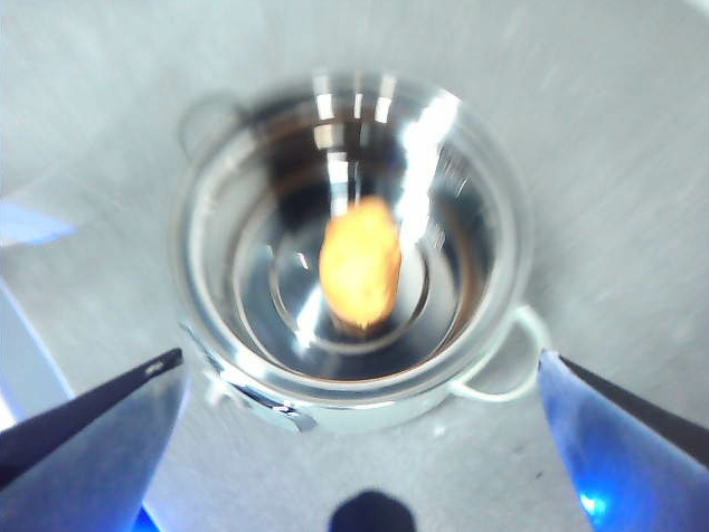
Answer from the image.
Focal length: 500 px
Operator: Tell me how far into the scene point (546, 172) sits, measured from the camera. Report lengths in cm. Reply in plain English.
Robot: The distance between the lens and point (546, 172) is 50.7 cm.
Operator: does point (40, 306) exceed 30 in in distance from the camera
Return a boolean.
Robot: False
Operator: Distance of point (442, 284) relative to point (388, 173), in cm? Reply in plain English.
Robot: Taking depth into account, point (388, 173) and point (442, 284) are 10.3 cm apart.
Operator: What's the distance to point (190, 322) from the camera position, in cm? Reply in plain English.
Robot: Point (190, 322) has a depth from the camera of 31.4 cm.
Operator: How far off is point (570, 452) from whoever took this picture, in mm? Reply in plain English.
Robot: Point (570, 452) has a depth from the camera of 113 mm.
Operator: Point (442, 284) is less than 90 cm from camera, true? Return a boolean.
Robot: True
